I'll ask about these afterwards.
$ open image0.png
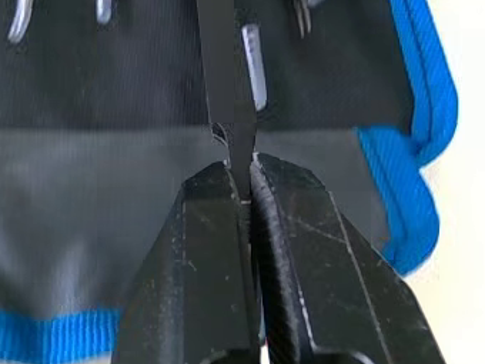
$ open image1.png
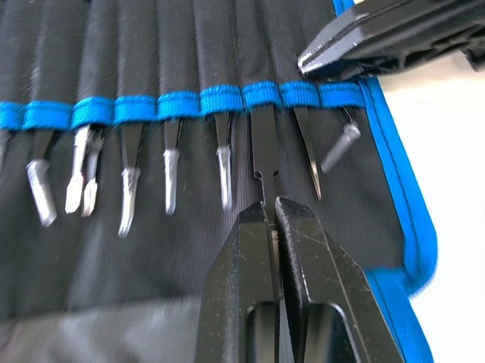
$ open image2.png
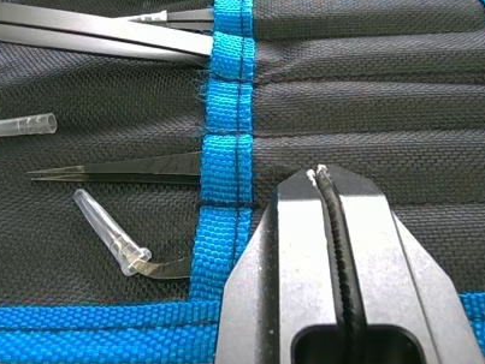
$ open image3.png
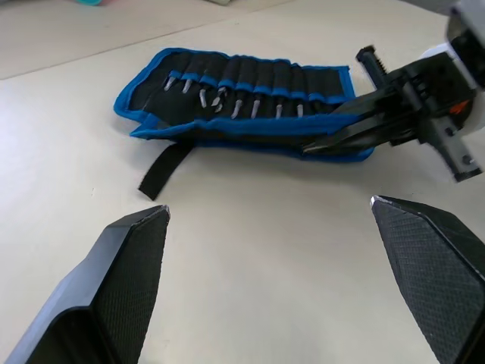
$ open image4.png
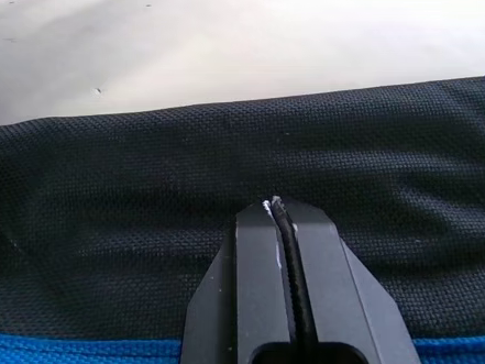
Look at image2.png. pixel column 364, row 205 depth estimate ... 7 cm
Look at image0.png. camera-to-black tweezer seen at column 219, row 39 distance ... 12 cm
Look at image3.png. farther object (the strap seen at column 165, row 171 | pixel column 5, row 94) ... pixel column 5, row 94
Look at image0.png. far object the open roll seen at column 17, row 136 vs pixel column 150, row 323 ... the open roll seen at column 17, row 136
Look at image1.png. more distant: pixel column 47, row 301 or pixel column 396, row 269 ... pixel column 396, row 269
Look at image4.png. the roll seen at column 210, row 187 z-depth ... 11 cm
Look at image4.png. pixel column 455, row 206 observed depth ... 10 cm
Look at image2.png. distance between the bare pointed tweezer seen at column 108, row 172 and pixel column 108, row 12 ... 6 cm
